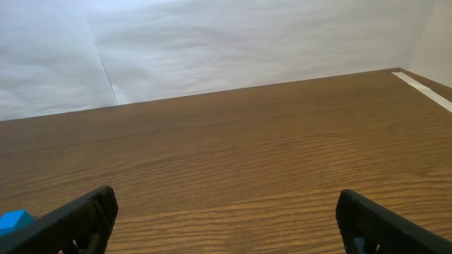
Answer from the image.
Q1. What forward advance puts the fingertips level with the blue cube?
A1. ~12.5 cm

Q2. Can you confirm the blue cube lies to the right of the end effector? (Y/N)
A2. N

